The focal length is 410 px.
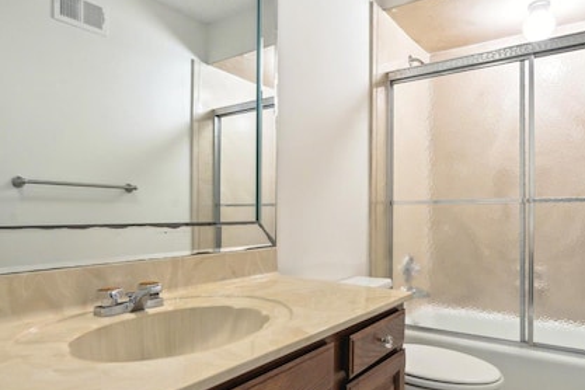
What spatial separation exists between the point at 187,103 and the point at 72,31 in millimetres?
345

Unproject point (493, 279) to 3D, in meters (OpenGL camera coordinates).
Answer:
(1.09, -0.46, -2.13)

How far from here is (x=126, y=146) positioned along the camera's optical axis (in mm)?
1162

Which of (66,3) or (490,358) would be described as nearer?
(66,3)

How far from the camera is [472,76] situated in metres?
2.17

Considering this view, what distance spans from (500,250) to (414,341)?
2.20 feet

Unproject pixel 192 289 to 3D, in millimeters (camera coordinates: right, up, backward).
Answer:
(-295, -286, -1248)

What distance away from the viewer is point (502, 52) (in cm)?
205

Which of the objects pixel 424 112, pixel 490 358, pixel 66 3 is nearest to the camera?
pixel 66 3

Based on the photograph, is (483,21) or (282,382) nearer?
(282,382)

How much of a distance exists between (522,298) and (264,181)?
4.80ft

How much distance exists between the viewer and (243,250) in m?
1.44

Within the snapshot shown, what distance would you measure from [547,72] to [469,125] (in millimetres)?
442

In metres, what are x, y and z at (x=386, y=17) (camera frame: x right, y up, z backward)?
(0.56, 1.03, -2.42)

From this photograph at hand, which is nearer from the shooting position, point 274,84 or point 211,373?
point 211,373

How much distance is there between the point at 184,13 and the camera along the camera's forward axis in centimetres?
132

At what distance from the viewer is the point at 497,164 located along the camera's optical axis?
7.02ft

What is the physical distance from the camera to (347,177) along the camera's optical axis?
2.06m

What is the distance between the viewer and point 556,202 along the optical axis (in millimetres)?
1942

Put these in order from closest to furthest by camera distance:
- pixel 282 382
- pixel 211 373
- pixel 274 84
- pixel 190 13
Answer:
pixel 211 373
pixel 282 382
pixel 190 13
pixel 274 84

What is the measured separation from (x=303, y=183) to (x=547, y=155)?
130cm

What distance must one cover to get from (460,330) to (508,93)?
4.18ft

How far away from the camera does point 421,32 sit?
257 centimetres
